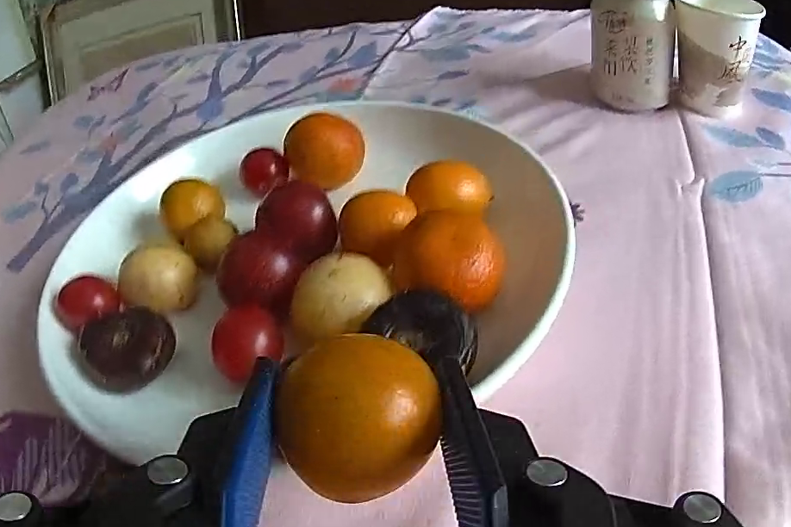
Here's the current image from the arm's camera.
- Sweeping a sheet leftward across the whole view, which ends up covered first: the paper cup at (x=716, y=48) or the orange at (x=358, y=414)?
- The paper cup.
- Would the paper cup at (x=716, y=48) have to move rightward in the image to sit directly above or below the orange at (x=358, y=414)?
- No.
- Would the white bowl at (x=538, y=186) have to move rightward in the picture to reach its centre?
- No.
